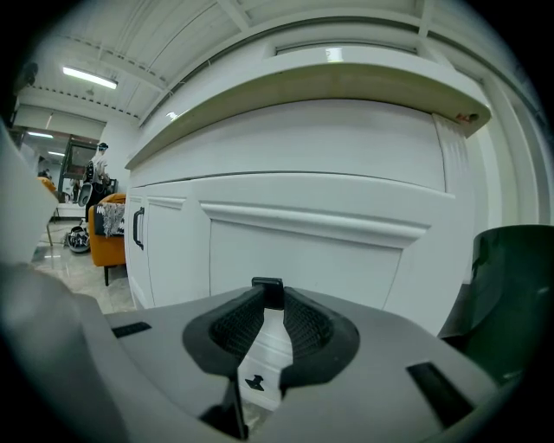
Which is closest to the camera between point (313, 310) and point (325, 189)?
point (313, 310)

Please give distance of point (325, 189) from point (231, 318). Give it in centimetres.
11.7

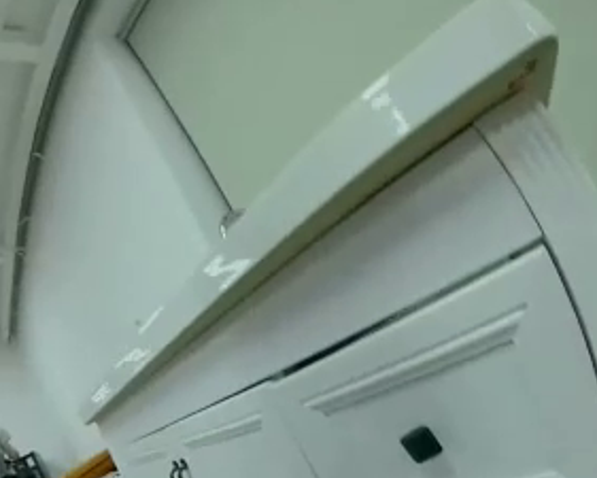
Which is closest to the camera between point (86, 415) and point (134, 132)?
point (86, 415)

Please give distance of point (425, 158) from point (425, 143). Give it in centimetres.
2.0

